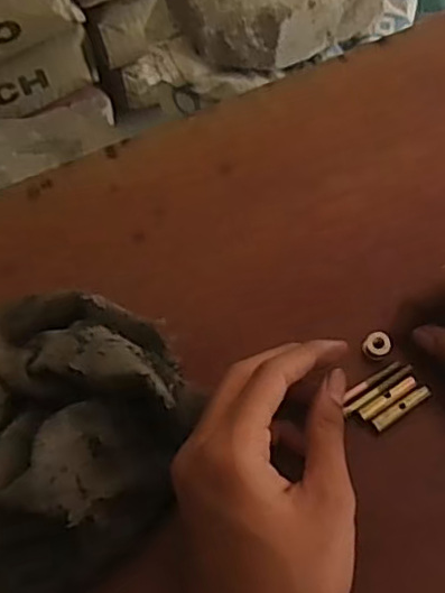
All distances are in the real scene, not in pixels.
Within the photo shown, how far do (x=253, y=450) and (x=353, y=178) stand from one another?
0.208m

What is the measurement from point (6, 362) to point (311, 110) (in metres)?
0.245

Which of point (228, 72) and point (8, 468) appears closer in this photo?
point (8, 468)

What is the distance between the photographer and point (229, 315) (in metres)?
0.381

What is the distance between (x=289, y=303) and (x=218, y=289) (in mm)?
42

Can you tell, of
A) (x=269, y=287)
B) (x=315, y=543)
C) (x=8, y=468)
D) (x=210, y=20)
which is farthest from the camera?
(x=210, y=20)

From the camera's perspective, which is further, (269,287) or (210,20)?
(210,20)

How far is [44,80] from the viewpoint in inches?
42.60

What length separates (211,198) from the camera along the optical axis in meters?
0.421

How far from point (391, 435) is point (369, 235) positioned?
12.4cm

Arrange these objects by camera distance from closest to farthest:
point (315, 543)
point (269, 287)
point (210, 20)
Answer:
point (315, 543)
point (269, 287)
point (210, 20)

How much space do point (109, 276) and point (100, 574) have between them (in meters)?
0.161

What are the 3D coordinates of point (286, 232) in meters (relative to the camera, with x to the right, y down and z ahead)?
(0.040, -0.039, 0.407)

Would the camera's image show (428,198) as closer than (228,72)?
Yes

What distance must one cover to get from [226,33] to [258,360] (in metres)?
0.496

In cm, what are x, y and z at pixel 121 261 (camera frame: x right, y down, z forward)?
(-5.7, -2.0, 40.2)

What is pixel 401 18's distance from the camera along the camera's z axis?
0.778 meters

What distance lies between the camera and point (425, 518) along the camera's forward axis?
0.320m

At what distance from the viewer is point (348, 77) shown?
453 mm

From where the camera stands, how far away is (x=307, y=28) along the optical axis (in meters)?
0.701

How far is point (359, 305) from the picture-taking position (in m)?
0.374

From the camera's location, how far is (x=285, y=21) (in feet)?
2.253

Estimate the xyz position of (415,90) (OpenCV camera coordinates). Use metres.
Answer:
(0.135, -0.144, 0.450)
